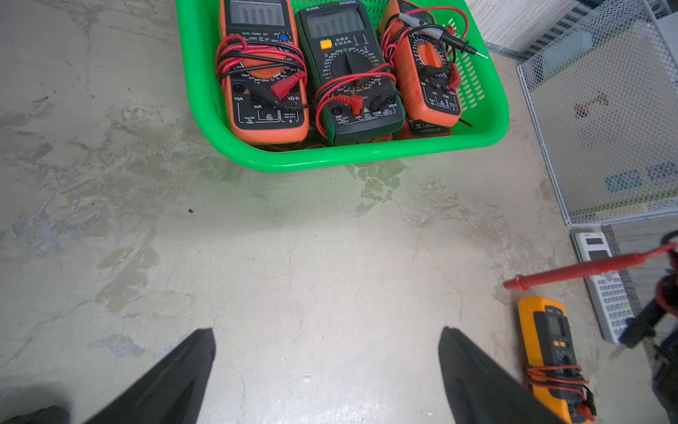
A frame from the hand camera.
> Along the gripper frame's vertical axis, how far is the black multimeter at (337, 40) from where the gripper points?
0.122m up
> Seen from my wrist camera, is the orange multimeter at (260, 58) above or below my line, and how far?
0.104m up
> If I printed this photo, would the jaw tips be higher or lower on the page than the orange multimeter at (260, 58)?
Lower
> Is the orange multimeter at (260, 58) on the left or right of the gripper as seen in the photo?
Left
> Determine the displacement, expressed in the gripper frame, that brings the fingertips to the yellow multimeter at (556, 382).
0.267m right, 0.210m down, 0.099m forward
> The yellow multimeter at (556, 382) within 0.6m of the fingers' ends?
Yes
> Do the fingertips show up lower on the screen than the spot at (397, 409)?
No
